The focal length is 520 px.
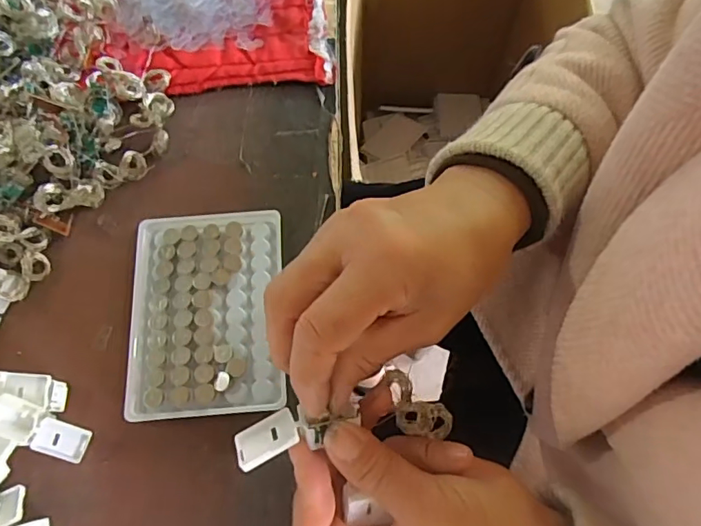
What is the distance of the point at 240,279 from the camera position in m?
0.33

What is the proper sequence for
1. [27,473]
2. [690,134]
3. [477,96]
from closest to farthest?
[690,134]
[27,473]
[477,96]

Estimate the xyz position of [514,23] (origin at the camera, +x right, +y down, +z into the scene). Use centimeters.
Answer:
(31.5, -45.9, 99.5)

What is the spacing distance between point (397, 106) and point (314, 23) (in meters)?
0.73

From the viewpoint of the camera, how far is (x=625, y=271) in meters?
0.21

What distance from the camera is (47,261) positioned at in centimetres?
34.2

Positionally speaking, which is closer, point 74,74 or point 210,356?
point 210,356

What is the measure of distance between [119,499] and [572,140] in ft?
1.03

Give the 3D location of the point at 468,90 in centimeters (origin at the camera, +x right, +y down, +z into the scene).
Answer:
(26.1, -38.0, 114.4)

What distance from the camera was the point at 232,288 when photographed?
33.1 centimetres

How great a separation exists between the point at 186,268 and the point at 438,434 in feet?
0.61

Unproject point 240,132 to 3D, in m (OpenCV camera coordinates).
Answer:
(-0.081, -0.096, 0.379)

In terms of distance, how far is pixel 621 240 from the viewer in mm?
220

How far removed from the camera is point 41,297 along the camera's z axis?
0.34 m

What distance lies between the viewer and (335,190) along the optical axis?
1.194 ft

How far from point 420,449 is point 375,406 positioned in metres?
0.03

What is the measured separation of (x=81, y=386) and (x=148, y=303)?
6.1 cm

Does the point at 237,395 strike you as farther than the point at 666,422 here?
Yes

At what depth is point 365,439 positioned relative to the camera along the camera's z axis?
22.3 centimetres

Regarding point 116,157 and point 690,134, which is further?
point 116,157

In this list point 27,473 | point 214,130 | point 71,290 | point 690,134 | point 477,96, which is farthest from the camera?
point 477,96

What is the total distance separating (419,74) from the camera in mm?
1101

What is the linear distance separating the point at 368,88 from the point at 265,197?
2.780 feet
